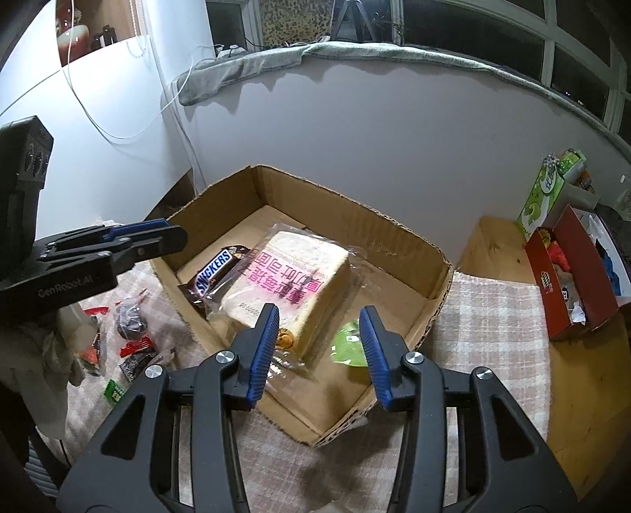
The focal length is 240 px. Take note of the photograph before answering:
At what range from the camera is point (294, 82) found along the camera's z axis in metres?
0.475

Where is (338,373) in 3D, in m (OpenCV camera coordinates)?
(0.017, 0.097, 0.173)

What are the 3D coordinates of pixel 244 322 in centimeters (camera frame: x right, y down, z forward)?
(-5.5, 5.6, 17.3)

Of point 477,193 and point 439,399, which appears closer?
point 439,399

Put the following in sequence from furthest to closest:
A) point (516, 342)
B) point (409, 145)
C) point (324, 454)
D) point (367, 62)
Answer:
1. point (409, 145)
2. point (367, 62)
3. point (516, 342)
4. point (324, 454)

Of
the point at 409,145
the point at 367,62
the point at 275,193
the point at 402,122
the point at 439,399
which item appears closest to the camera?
the point at 439,399

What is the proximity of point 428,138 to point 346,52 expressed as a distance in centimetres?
27.9

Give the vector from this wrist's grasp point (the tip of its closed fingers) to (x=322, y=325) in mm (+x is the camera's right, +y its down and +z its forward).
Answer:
(3, 23, 56)

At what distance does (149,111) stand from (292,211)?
0.607 metres

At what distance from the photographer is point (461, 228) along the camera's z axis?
668mm

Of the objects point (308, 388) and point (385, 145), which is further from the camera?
point (385, 145)

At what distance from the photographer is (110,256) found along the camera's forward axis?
88 mm

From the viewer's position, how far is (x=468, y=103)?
400mm

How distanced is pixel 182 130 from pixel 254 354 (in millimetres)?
795

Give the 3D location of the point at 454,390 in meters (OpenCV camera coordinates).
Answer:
(0.045, 0.046, 0.061)

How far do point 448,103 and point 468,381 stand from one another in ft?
1.878

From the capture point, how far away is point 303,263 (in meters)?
0.205

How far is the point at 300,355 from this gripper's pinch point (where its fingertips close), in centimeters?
5.5

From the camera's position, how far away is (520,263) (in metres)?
0.487

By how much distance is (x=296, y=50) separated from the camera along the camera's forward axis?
0.408m

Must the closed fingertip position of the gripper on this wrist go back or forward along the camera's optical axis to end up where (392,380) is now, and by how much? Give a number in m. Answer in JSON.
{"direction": "back", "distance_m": 0.061}

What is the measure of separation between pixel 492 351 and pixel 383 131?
51.6 cm

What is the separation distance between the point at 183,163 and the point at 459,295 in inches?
32.76

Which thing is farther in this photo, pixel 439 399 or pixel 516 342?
pixel 516 342

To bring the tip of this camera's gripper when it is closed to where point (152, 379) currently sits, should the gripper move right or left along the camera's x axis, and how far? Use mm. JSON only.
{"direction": "left", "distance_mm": 53}

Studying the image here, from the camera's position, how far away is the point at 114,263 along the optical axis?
9.1 centimetres

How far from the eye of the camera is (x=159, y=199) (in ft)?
2.040
